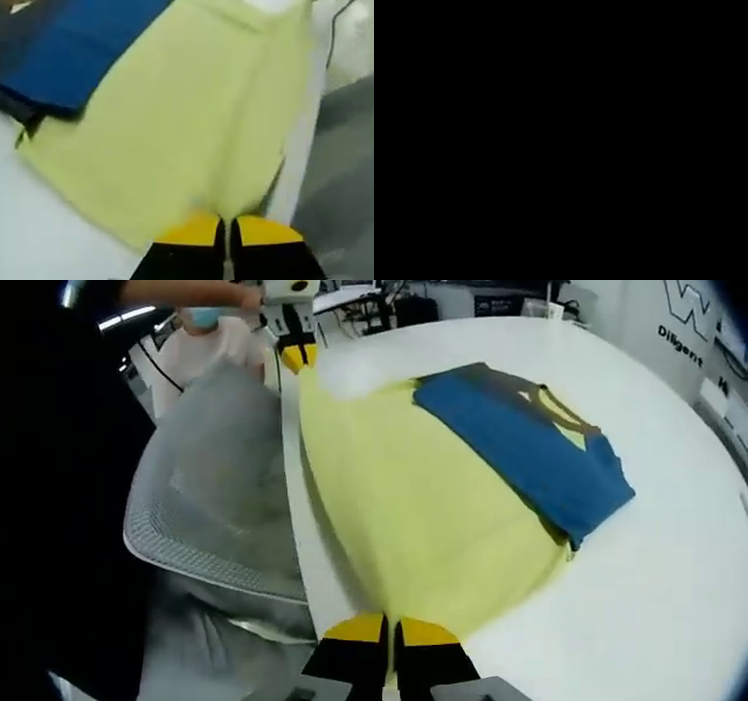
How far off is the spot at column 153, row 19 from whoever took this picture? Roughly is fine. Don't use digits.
Thirty centimetres.
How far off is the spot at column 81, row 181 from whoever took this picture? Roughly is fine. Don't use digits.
Twenty centimetres.
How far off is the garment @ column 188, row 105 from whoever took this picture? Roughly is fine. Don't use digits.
Twenty-five centimetres.
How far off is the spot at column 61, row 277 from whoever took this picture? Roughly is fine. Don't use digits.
Seventeen centimetres.
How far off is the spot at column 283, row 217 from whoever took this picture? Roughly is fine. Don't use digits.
Twenty-three centimetres.
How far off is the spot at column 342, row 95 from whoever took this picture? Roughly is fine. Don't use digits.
Twenty-nine centimetres.
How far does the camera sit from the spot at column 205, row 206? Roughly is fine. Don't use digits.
Twenty-one centimetres.
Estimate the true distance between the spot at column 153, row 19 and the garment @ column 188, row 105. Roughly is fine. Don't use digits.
Twelve centimetres.
